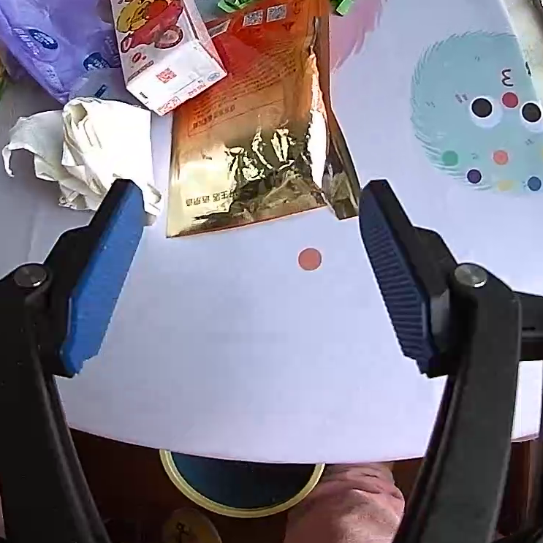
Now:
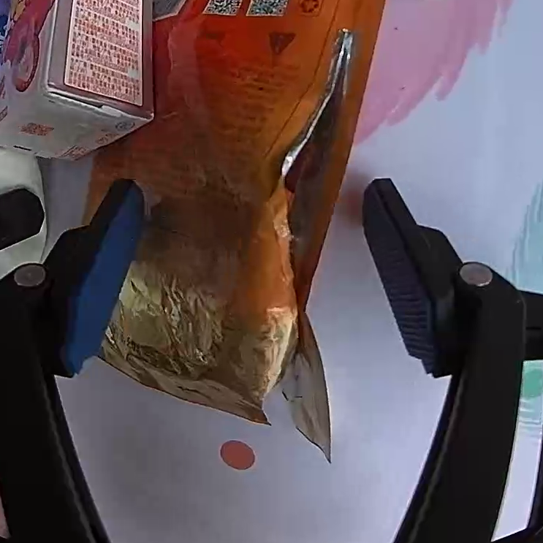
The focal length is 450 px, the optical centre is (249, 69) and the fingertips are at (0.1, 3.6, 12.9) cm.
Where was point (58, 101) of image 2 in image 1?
[193, 51]
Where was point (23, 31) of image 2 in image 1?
[151, 30]
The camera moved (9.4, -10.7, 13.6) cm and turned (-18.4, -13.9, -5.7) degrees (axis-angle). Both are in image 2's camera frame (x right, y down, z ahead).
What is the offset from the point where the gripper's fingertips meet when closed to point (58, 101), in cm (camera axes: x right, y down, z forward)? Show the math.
Same point in image 1: (193, 51)
Lens distortion: noticeable, but triangulation still works here
Corrected for the turn = (193, 51) rotated by (18.4, 13.9, 5.7) degrees = (313, -102)
Shift in x = 313 - 58 = 255 px
Pixels from centre = 313 - 249 = 64 px
Depth = (focal length × move right - pixels from centre × move ahead) / shift = (450 × 9.4 - 64 × 13.6) / 255 = (4230 - 870.4) / 255 = 3359.6 / 255 = 13.2 cm
Right of the camera ≈ -6.0 cm
Down from the camera ≈ 1.0 cm
From the fingertips = (right, down, depth) - fingertips = (-6.0, 1.0, 13.2) - (0.1, 3.6, 12.9) = (-6.1, -2.6, 0.3) cm
Between the fingers? no
